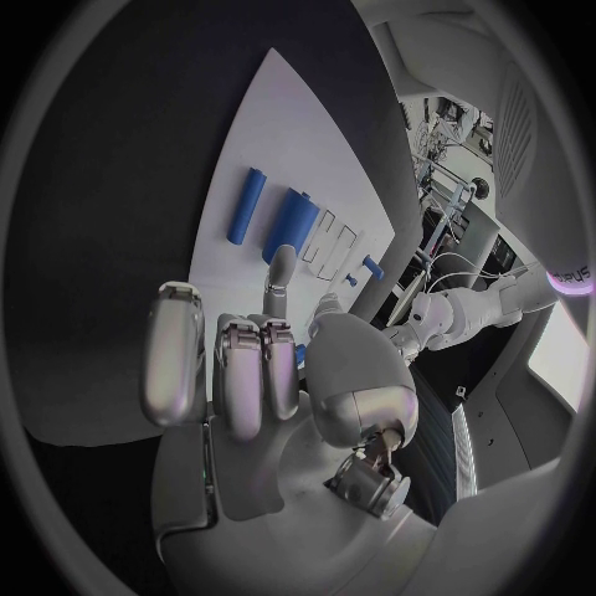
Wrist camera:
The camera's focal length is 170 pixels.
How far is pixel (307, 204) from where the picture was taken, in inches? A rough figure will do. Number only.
5
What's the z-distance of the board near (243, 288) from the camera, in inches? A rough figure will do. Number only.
7
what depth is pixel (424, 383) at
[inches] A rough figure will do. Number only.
78
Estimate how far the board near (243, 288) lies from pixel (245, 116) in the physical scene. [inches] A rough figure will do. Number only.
5
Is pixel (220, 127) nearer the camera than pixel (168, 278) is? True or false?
True
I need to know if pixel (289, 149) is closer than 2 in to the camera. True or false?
False
